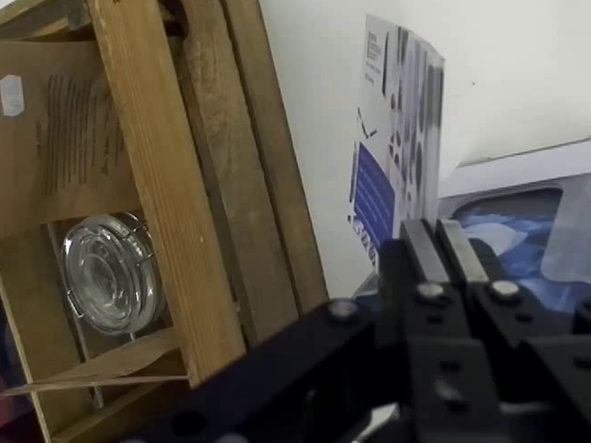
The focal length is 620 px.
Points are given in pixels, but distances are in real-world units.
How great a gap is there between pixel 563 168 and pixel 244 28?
23.6cm

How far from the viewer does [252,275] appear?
41.5 centimetres

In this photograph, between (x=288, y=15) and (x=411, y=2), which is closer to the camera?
(x=411, y=2)

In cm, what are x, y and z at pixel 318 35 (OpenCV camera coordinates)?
(1.6, -12.9, 42.1)

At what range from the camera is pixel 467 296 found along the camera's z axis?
0.134 meters

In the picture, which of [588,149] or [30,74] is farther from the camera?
[30,74]

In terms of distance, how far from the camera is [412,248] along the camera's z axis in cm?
15.1

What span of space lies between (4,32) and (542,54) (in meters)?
0.343

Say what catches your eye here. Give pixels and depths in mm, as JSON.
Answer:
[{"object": "brown bag", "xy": [45, 133], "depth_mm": 379}]

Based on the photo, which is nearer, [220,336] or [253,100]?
[220,336]

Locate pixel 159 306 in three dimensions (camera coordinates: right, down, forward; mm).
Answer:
(-101, 63, 468)

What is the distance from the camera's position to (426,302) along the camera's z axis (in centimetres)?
12.1

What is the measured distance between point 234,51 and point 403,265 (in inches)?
12.24

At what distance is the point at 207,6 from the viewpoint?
0.402m

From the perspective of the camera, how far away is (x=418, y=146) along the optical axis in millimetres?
173

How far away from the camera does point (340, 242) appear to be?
0.460 metres

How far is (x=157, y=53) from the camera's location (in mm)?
368

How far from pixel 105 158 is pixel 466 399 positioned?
367 mm
